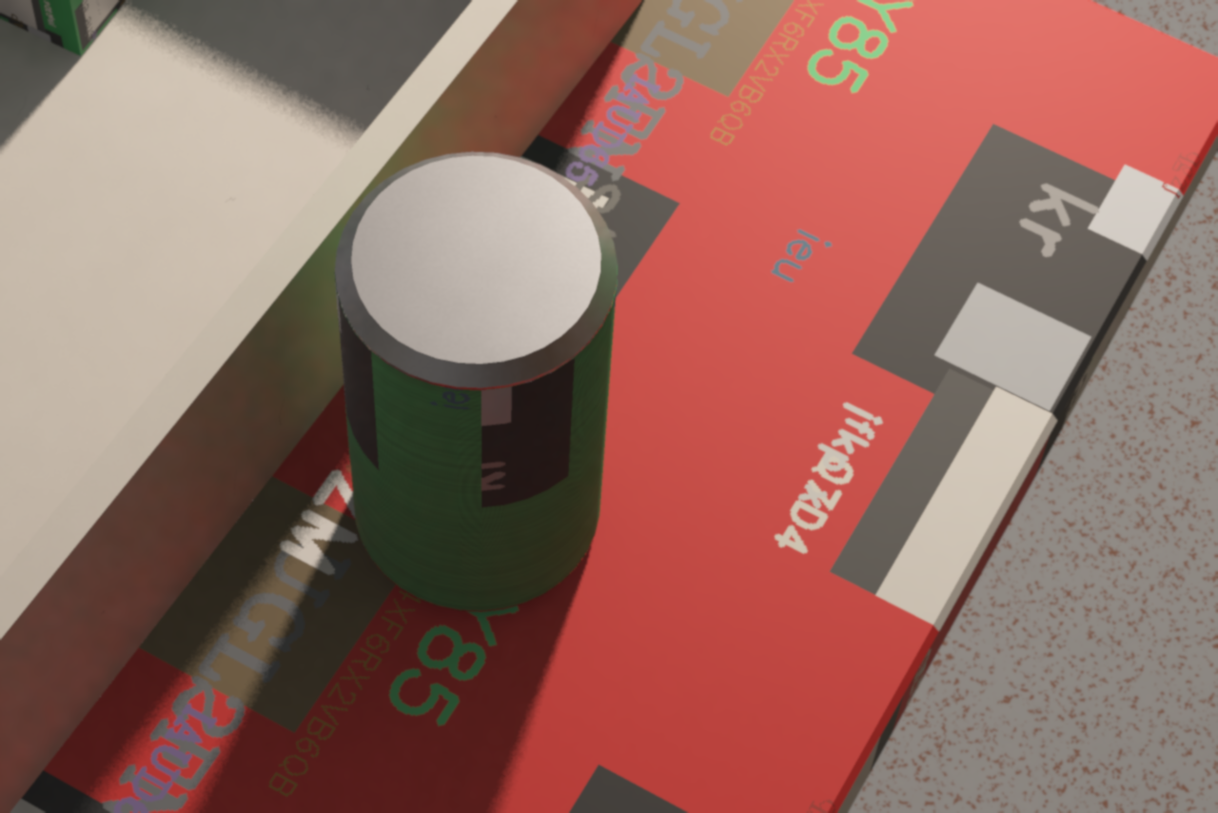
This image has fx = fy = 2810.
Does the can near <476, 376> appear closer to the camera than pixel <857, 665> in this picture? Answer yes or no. yes
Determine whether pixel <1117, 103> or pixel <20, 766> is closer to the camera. pixel <20, 766>
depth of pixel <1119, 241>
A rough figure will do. 32 in
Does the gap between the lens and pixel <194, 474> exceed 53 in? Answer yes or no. no
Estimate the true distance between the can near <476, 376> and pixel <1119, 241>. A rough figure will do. 10 in
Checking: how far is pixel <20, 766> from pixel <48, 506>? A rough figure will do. 3 in
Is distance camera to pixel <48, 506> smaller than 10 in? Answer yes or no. no
